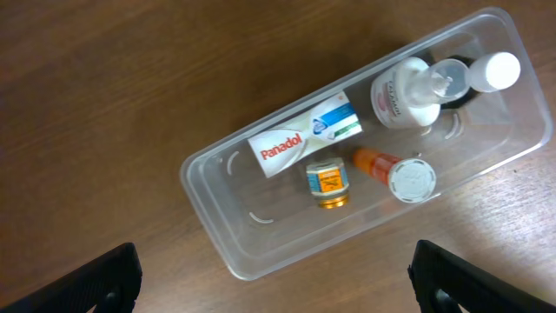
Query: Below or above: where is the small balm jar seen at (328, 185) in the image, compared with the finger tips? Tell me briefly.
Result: The small balm jar seen at (328, 185) appears above the finger tips in the image.
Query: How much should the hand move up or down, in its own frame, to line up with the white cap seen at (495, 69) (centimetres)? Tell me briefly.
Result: It's 3.6 centimetres up.
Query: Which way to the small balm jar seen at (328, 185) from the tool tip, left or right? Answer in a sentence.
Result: Horizontally, the small balm jar seen at (328, 185) is offset from the gripper to the right.
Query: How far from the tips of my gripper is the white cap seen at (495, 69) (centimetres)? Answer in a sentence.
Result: The white cap seen at (495, 69) is located 24.1 centimetres from the end effector's fingertips.
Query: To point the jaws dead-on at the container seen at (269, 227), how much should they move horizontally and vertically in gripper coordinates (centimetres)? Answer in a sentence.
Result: It's 1.1 centimetres left and 17.1 centimetres down in the gripper's frame.
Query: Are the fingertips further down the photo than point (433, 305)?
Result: No.
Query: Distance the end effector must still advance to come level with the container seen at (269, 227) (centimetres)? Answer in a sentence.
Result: The gripper's remaining advance to be level with the container seen at (269, 227) is 21.8 centimetres.
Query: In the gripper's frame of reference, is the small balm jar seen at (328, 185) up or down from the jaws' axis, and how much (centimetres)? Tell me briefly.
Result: The gripper should go 9.4 centimetres down.
